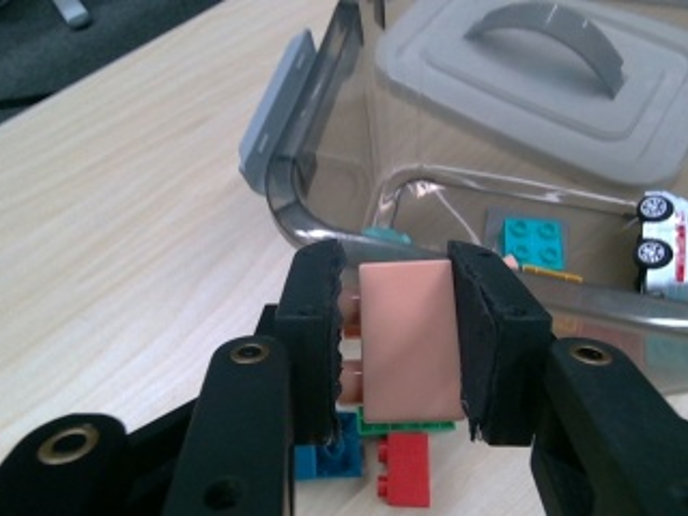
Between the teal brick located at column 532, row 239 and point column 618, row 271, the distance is 61 millimeters.
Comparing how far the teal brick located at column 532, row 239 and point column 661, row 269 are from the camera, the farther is the teal brick located at column 532, row 239.
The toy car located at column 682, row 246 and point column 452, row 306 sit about 204 millimeters from each other.
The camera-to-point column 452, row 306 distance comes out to 100 millimeters.
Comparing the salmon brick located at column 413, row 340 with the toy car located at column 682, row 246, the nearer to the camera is the salmon brick.
